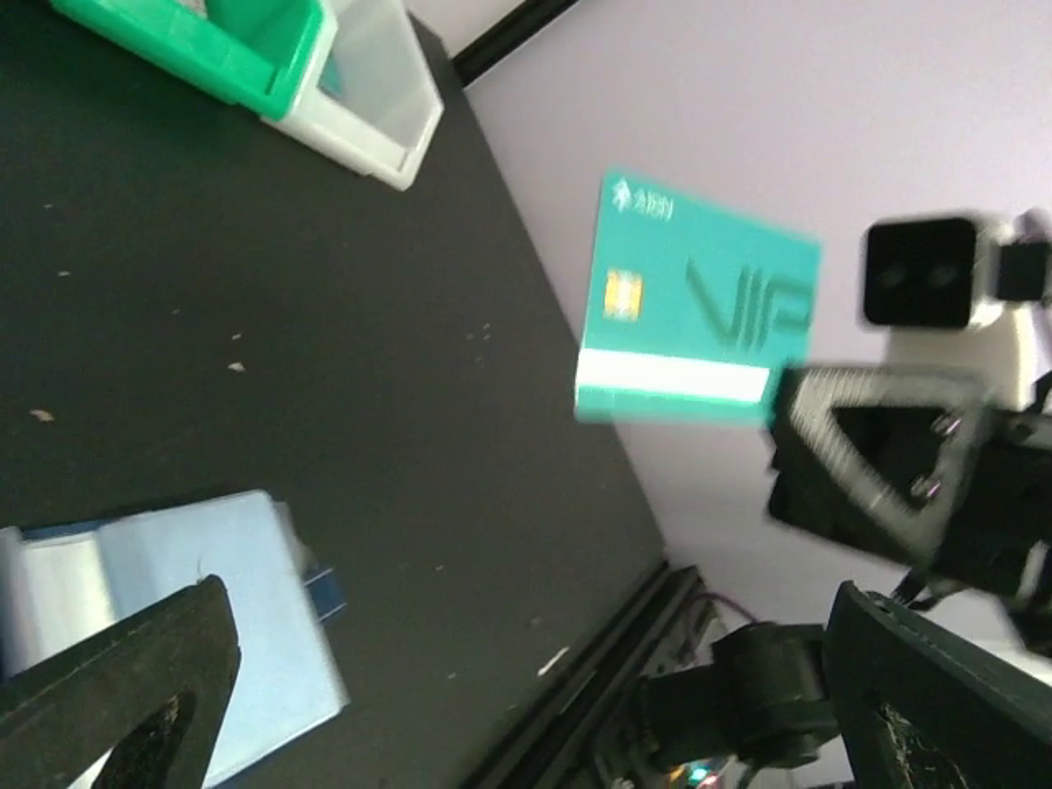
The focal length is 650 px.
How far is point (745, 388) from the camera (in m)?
0.173
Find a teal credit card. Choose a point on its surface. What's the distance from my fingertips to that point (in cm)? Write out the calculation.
Where the fingertips would meet: pixel (531, 623), depth ≈ 9.6 cm
Teal credit card: pixel (702, 288), depth ≈ 15.9 cm
Ahead = object depth - fingertip depth = 15.9 - 9.6 = 6.3 cm
Right of the fingertips ≈ 4.3 cm
Down from the fingertips ≈ -6.1 cm
Distance = √(ahead² + right² + down²) = √(6.3² + 4.3² + (-6.1)²) = 9.8 cm
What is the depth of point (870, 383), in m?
0.187
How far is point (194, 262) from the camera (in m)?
0.318
